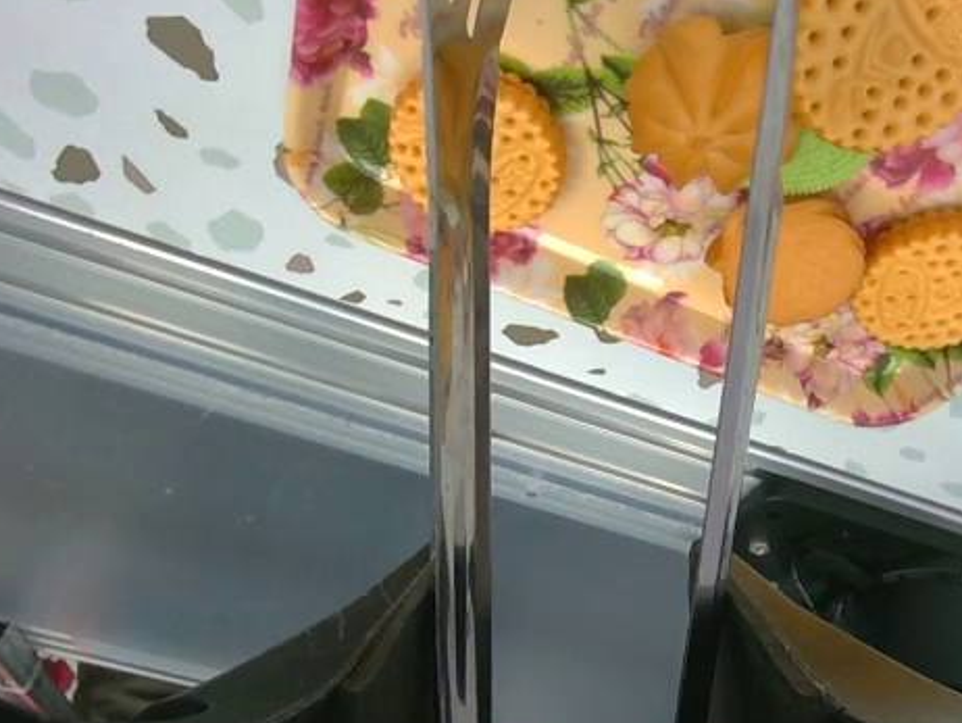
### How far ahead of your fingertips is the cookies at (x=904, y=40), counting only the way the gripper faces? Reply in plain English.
3.5 inches ahead.

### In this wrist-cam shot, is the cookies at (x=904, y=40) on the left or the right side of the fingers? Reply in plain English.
Right, I think.

